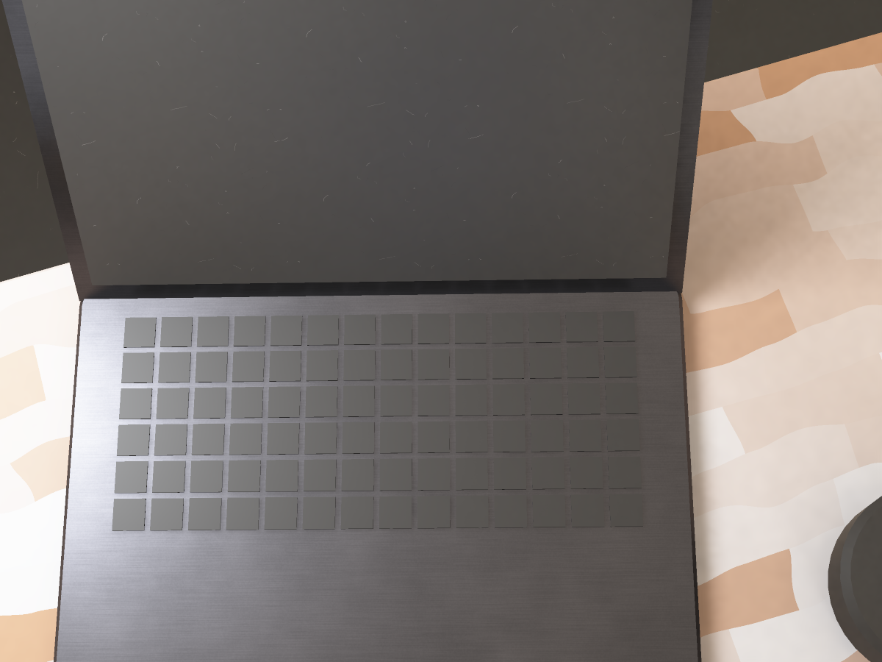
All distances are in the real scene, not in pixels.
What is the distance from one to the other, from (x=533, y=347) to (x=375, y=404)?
0.283ft

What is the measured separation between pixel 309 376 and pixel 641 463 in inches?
6.82

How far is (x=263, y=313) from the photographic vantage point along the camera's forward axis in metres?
0.77

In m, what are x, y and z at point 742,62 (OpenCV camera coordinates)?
(0.353, -0.313, 1.739)

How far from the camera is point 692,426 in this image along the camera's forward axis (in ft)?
2.49

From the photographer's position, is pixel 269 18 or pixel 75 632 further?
pixel 75 632

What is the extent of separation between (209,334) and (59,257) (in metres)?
0.98

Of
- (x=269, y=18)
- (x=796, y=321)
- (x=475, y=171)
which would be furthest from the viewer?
(x=796, y=321)

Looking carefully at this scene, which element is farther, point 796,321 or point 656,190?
point 796,321

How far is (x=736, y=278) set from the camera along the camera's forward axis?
0.78 m

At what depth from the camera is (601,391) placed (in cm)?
75.2

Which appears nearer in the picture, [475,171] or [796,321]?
[475,171]

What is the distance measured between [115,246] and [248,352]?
0.09 metres

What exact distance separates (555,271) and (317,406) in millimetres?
139

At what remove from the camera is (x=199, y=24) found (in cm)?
66.4

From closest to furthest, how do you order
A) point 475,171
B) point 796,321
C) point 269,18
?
point 269,18 → point 475,171 → point 796,321

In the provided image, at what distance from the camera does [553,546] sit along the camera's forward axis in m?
0.73

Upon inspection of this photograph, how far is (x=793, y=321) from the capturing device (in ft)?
2.53

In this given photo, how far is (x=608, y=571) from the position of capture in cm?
72.5

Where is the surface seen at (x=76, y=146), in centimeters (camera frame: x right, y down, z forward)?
(-17.4, -8.8, 71.0)

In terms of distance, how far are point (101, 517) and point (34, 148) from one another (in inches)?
42.68

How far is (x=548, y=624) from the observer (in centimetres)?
71.9

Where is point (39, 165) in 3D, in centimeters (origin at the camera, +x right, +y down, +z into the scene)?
(-46.7, -19.3, 173.0)
